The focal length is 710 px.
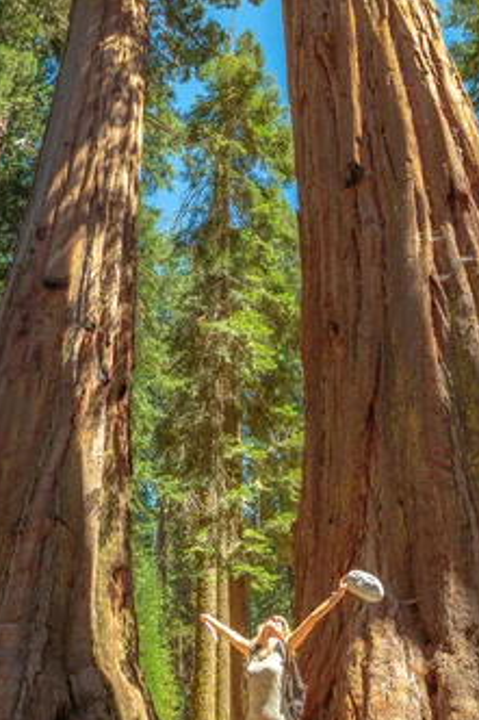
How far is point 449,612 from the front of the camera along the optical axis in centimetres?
346

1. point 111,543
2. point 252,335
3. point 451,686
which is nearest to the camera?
point 451,686

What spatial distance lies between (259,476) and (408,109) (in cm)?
784

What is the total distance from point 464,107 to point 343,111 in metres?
0.84

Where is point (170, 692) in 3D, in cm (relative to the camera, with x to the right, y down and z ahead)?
(-156, 743, 1607)

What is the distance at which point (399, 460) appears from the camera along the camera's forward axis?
12.9 ft

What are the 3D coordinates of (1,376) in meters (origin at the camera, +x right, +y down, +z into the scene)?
(-2.12, 0.14, 6.23)

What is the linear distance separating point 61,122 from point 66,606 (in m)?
4.85

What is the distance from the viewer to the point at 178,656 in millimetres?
27187

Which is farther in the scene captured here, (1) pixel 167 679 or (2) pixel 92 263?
(1) pixel 167 679

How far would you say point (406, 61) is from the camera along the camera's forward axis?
4.96 m

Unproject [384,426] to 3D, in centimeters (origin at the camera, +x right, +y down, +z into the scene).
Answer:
(83, 38, 409)

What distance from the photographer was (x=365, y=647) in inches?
138

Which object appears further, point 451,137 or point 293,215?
point 293,215

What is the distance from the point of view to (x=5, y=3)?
1262 centimetres

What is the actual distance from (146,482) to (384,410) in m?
9.85

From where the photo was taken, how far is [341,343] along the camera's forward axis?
180 inches

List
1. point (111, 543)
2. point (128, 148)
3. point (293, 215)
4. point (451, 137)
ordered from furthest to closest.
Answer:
point (293, 215), point (128, 148), point (111, 543), point (451, 137)

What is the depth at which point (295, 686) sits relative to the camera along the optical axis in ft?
10.0

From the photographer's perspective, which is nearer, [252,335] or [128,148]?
[128,148]

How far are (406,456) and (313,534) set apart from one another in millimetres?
867

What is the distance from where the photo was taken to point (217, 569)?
33.8ft

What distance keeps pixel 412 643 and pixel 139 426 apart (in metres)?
9.26
